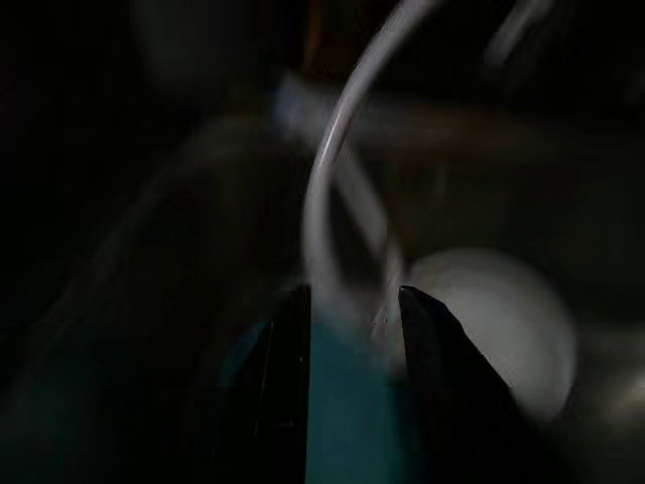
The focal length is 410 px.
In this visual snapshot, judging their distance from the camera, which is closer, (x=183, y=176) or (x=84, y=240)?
(x=84, y=240)

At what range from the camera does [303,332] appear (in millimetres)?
87

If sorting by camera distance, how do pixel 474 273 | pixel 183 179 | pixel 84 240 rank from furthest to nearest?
pixel 474 273, pixel 183 179, pixel 84 240

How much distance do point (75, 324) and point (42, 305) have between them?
1.9 cm

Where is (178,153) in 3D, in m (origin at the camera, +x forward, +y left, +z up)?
(0.305, 0.107, 0.060)

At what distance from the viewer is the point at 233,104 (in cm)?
33.7

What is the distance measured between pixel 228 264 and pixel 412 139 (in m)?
0.200

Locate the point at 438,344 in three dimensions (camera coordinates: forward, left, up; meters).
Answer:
(0.081, -0.023, -0.022)

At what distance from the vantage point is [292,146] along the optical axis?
34.8 centimetres

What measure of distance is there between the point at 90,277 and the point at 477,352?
219 millimetres

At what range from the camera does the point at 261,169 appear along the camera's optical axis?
35.1 cm

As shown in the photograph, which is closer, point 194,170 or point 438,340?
point 438,340

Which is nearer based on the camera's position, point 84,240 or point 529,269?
point 84,240

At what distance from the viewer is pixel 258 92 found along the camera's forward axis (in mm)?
335

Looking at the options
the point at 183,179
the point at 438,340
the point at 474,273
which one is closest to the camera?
the point at 438,340

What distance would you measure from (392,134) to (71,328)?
265mm

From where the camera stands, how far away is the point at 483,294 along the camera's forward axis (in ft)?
1.202

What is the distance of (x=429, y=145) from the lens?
339 mm

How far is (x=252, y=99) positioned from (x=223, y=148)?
0.048 meters

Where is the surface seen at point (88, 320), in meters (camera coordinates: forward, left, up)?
(0.225, 0.130, -0.048)

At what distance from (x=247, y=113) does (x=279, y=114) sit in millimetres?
27

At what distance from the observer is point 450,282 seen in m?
0.371

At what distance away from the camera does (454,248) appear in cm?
39.7
